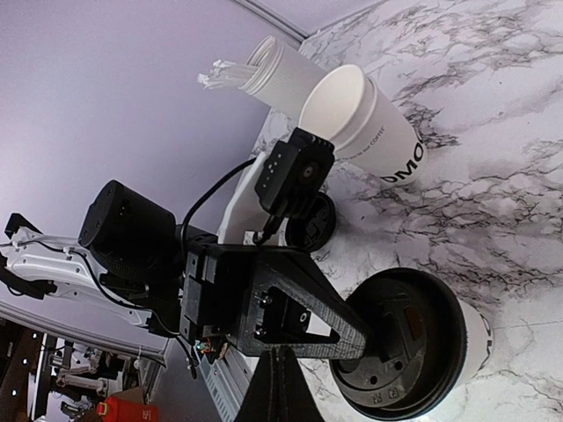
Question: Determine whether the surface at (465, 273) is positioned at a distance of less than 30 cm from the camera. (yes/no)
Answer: Yes.

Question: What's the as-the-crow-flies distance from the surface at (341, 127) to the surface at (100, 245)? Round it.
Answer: It comes to 21 cm.

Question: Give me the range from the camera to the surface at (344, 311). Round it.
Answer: 15 cm, roughly.

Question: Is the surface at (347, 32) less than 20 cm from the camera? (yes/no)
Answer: No.

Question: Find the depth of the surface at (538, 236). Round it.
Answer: Depth: 17 cm.

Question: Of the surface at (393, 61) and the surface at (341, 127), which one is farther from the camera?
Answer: It's the surface at (393, 61).

